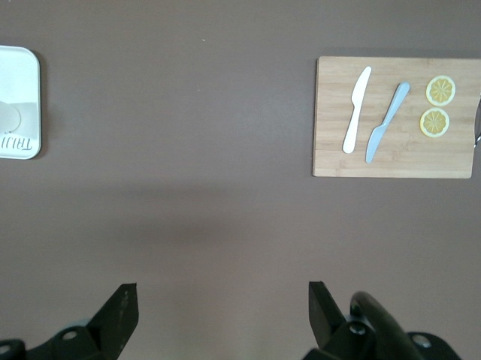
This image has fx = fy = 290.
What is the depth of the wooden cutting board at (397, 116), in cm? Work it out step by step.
Real size ≈ 24.0 cm
Edges: (396, 177), (398, 58)
Size in pixels = √((398 − 396)² + (177 − 58)²) = 119 px
Depth = focal length × real size ÷ size in pixels = 290 × 24.0 ÷ 119 = 58.5 cm
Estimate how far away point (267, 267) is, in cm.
63.6
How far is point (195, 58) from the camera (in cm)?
58.2
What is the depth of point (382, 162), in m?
0.60
